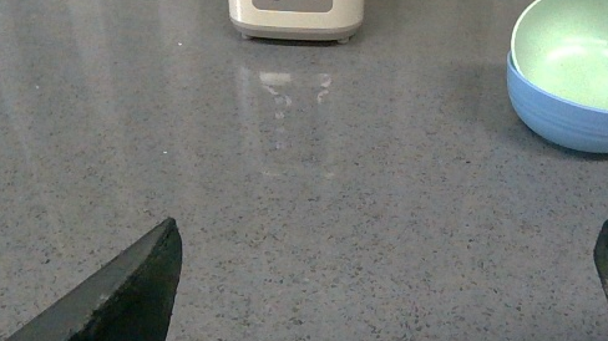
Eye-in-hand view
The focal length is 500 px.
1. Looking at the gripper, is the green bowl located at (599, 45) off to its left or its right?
Right.
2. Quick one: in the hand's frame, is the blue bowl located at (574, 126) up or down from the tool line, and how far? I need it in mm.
Down by 102mm.
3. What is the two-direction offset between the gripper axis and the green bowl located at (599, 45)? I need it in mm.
Right by 218mm and down by 78mm.
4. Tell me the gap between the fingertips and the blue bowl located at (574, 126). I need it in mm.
296mm.
